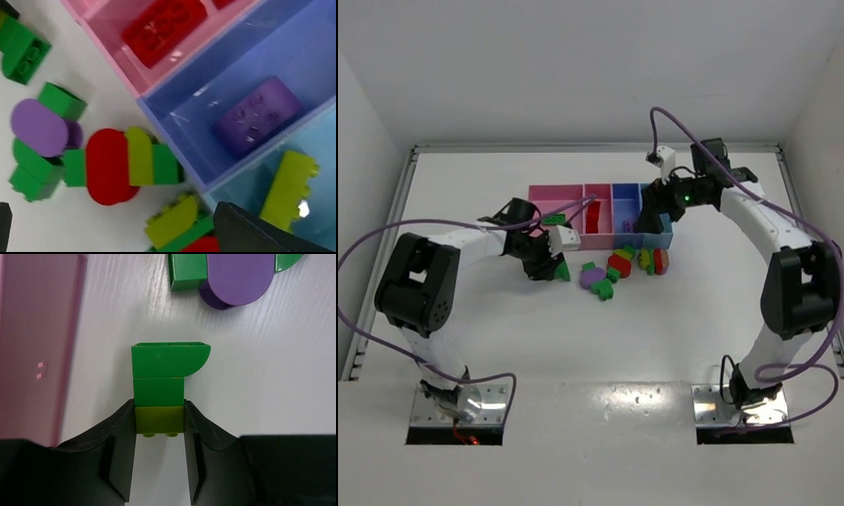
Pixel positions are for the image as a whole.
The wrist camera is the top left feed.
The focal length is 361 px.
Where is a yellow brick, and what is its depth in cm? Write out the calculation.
Position in the image: (289, 188)
Edges: (272, 183), (306, 197)
Size in the image = √((306 - 272)² + (197 - 183)²) = 37 px
True size ≈ 2.5 cm
Depth = focal length × true size / size in the image = 361 × 2.5 / 37 = 24.4 cm
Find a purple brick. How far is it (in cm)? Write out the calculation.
Position in the image: (258, 110)
Edges: (225, 144), (289, 90)
Size in the image = √((289 - 225)² + (144 - 90)²) = 84 px
True size ≈ 6.0 cm
Depth = focal length × true size / size in the image = 361 × 6.0 / 84 = 25.8 cm
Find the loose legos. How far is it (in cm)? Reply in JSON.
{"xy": [120, 165], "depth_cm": 28.8}
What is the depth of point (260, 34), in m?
0.263
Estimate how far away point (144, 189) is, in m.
0.310
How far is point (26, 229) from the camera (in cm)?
35.1
